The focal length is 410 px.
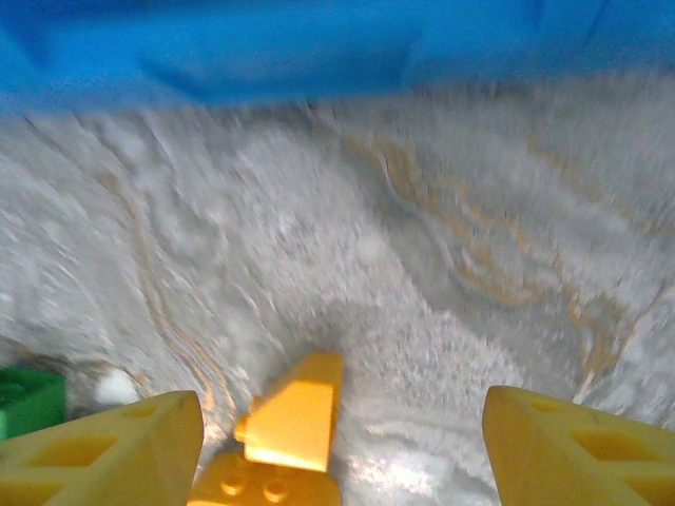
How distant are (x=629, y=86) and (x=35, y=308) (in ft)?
0.837

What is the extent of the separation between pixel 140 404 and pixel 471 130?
138mm

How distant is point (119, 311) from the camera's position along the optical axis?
176 mm

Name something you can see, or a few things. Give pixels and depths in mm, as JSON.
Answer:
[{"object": "orange brick", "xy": [295, 417], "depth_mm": 139}]

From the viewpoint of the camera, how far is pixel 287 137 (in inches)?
6.35

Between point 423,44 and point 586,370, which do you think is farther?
point 586,370

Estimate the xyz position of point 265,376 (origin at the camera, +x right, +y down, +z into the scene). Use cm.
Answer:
(-3.1, 5.1, 17.1)

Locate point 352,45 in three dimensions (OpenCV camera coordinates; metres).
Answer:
(0.003, -0.051, 0.101)

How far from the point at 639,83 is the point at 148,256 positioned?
199 millimetres

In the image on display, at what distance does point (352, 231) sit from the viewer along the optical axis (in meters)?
0.162

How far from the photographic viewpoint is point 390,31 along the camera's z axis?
0.099 metres

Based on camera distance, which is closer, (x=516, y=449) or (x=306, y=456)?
(x=516, y=449)

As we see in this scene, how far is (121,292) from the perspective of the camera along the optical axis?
0.175 metres

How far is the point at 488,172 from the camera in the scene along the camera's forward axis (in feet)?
0.506

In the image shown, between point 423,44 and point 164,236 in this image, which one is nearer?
point 423,44

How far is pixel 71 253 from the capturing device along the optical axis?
17.6cm

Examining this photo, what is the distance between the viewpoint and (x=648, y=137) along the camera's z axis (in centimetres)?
14.7

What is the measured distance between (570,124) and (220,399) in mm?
175
